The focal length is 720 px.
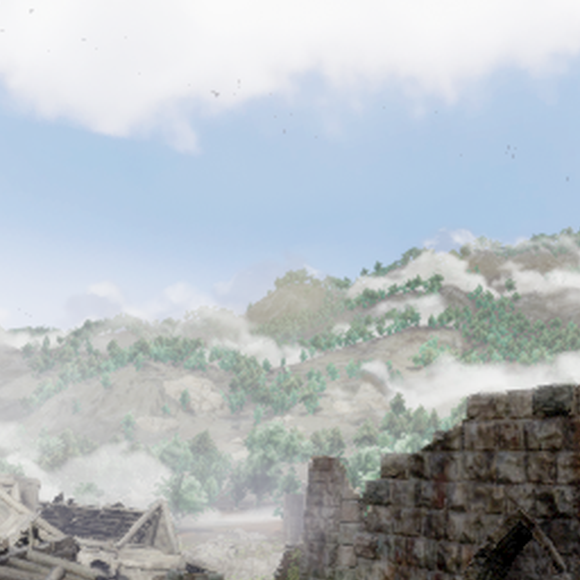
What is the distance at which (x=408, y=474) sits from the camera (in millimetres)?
12000

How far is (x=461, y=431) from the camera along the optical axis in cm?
1139

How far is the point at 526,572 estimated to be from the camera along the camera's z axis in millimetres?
20504

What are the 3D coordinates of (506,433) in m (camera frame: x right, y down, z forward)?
(3.27, 2.28, 10.71)

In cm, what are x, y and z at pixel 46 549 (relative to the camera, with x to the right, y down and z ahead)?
(-926, 1010, 2639)

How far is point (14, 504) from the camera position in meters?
32.1

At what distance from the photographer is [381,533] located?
1210cm

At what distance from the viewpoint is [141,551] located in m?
42.9

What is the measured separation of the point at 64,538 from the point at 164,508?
1547 centimetres

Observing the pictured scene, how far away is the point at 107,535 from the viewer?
156 ft

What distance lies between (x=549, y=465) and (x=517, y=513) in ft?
2.77

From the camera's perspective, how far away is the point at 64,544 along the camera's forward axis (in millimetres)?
30068

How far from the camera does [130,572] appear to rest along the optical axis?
39886 millimetres

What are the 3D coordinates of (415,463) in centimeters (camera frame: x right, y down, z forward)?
(213, 305, 1195)
